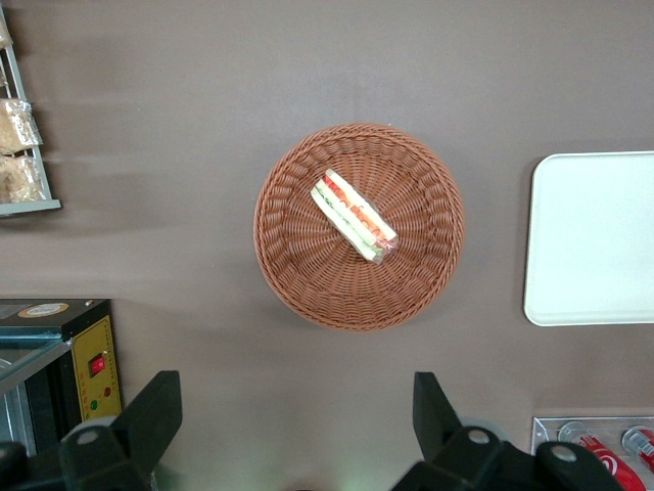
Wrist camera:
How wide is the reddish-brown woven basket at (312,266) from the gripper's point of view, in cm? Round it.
about 29 centimeters

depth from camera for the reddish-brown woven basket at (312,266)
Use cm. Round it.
about 60 centimeters

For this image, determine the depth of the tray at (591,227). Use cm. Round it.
about 60 centimeters

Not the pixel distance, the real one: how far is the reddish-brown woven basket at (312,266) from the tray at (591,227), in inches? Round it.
about 17 inches

